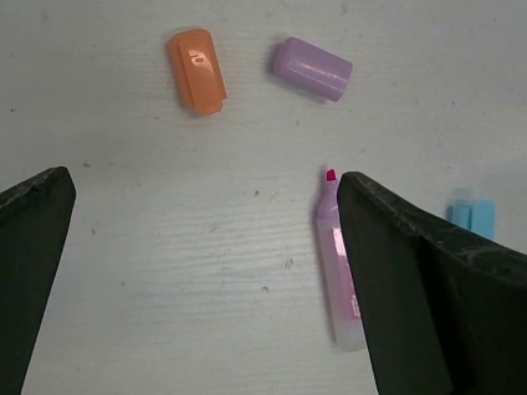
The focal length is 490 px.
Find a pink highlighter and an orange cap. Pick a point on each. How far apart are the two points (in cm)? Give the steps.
Pink highlighter: at (347, 321), depth: about 27.4 cm
Orange cap: at (193, 52), depth: about 25.4 cm
Difference in the image plane: about 17.1 cm
Depth difference = 27.4 - 25.4 = 2.0 cm
Straight-line distance = sqrt(difference in the image plane^2 + depth difference^2) = sqrt(17.1^2 + 2.0^2) = 17.2 cm
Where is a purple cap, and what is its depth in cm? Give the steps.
Location: (302, 65)
Edge pixels: (276, 52), (347, 84)
Size in the image = sqrt((347 - 276)^2 + (84 - 52)^2) = 78 px
True size: about 4.3 cm
Depth = focal length * true size / size in the image = 490 * 4.3 / 78 = 27.0 cm
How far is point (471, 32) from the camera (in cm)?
29.6
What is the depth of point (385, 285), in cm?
10.7
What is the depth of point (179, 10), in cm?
26.7
